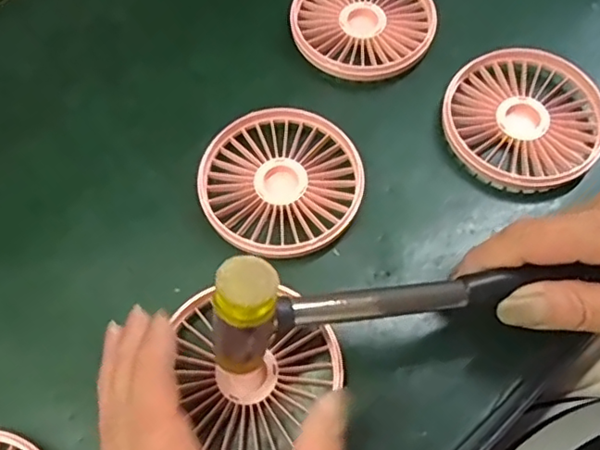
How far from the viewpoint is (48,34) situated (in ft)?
1.267

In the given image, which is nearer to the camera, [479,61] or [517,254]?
[517,254]

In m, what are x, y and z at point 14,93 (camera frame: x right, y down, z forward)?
(-0.178, -0.082, 0.370)

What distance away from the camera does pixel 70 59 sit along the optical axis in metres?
0.378

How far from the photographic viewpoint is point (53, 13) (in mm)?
395

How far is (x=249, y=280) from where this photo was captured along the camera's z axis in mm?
221

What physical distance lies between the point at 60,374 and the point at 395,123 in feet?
0.752

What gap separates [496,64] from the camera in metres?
0.358

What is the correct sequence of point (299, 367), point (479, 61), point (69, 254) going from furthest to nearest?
1. point (479, 61)
2. point (69, 254)
3. point (299, 367)

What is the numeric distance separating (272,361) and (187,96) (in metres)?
0.172

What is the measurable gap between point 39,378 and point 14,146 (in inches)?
5.60

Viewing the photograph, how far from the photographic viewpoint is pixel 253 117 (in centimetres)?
34.6

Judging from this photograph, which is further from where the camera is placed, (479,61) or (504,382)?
(479,61)

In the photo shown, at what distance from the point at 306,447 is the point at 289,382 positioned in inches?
2.26

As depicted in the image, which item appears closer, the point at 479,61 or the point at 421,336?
the point at 421,336

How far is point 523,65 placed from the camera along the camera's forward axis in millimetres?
361

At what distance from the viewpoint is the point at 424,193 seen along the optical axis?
1.103 ft

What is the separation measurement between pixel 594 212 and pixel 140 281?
221 mm

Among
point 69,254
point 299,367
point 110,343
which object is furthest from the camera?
point 69,254

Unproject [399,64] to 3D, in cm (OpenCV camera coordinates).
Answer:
(6.0, -9.7, 36.3)

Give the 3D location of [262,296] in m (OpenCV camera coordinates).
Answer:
(-0.014, 0.026, 0.219)

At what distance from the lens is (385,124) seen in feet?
1.162

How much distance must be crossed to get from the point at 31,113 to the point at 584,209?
31.1 centimetres
